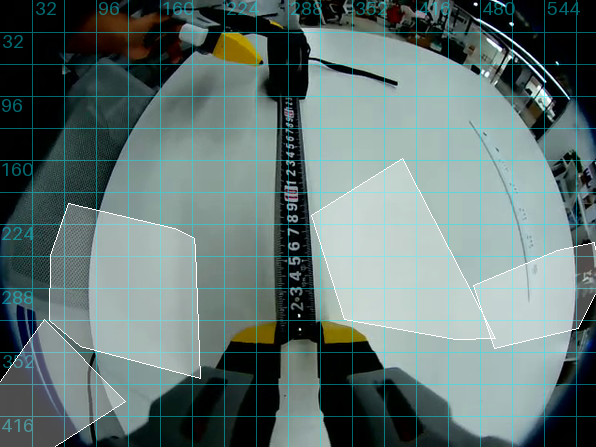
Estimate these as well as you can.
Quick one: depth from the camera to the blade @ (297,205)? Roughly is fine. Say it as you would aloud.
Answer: fourteen centimetres
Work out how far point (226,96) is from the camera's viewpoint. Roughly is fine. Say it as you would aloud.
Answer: twenty-one centimetres
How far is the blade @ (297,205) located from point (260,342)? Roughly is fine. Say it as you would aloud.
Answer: nine centimetres
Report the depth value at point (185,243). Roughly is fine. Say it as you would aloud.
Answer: fourteen centimetres
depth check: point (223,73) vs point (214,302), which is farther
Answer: point (223,73)
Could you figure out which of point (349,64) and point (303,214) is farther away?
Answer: point (349,64)
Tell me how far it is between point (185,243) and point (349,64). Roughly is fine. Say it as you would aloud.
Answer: thirty-five centimetres
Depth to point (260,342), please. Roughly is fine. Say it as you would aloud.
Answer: eight centimetres
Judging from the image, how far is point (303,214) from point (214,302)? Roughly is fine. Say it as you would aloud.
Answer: nine centimetres
